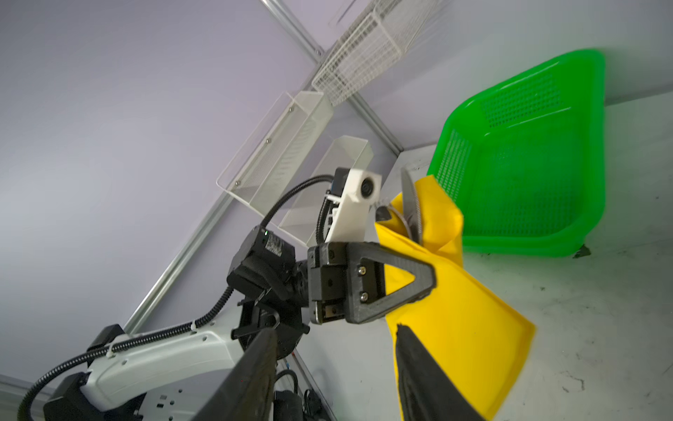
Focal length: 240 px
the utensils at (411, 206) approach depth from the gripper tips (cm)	12
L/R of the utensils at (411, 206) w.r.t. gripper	right
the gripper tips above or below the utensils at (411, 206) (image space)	below
